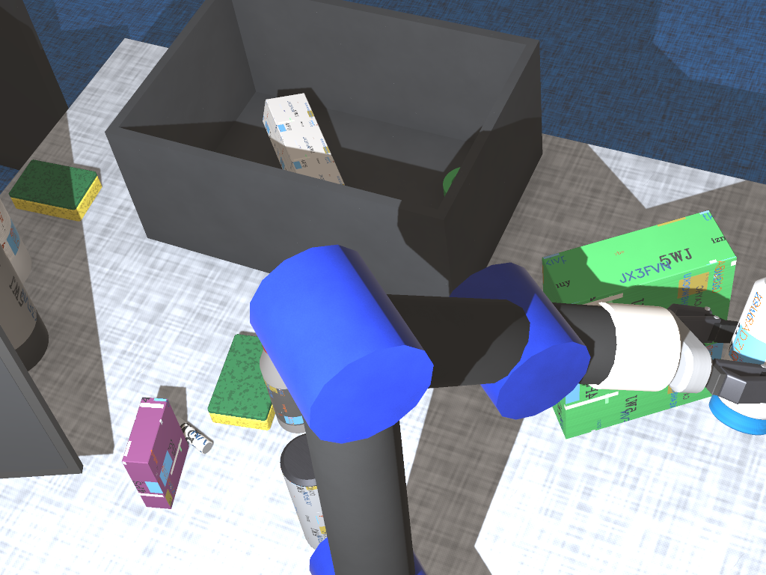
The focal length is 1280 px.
Tell me the distance from the camera to the box at (x=155, y=453). Answer in metres. Tell me briefly. -> The depth is 1.18 m.
Give the 3D distance separating pixel (x=292, y=218) and the box at (x=155, y=453). Answer in metres. Tell me briefly. -> The distance is about 0.28 m.
I'm trying to tell which is farther from the camera, the battery at (x=194, y=436) or pixel (x=710, y=34). Tell me briefly. -> It's pixel (x=710, y=34).
